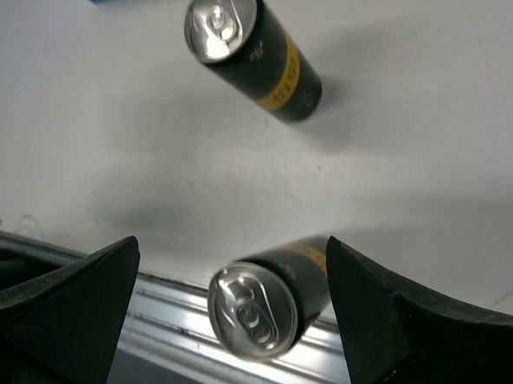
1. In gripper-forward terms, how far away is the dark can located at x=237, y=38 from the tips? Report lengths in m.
0.131 meters
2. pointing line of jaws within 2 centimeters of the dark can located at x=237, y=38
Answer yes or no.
no
